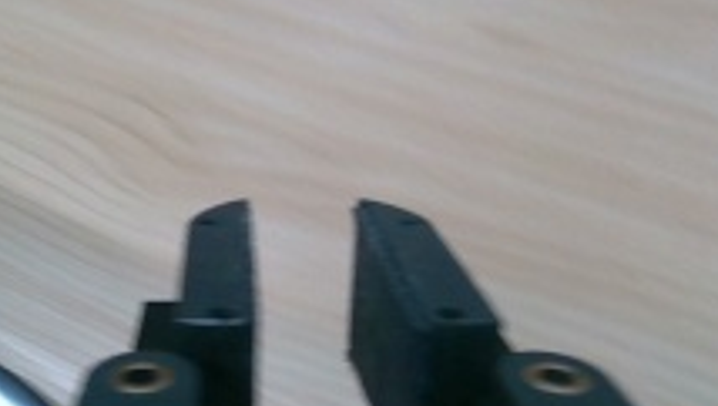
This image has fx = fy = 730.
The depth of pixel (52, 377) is 189 mm.
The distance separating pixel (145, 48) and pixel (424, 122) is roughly 120 mm.
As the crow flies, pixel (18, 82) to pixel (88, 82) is 30 mm.
